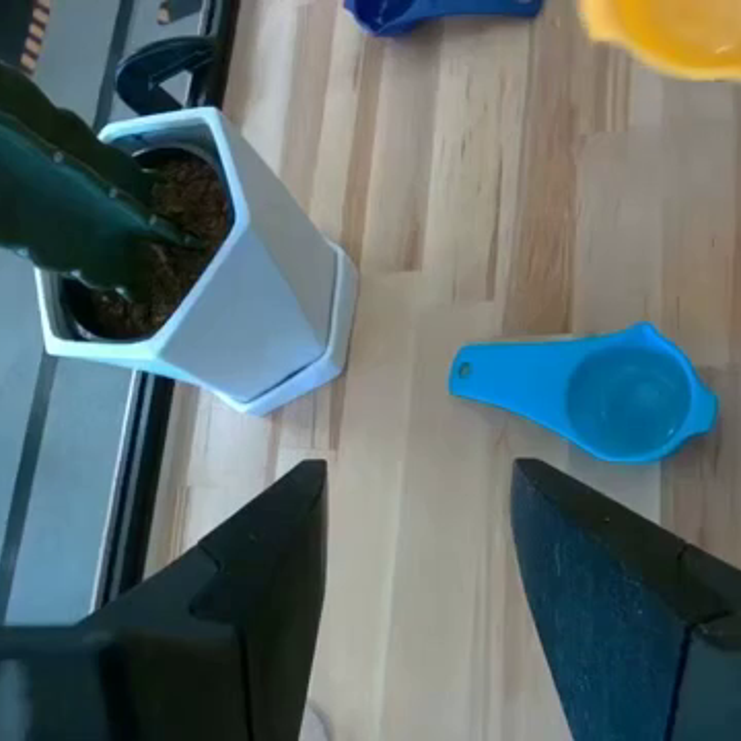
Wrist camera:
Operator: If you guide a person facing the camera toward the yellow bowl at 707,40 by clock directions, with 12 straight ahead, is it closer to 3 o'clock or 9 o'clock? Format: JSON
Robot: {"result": "9 o'clock"}
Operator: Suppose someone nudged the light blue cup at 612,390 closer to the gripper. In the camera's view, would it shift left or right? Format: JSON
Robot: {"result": "left"}
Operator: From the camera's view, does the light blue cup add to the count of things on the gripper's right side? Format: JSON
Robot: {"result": "yes"}
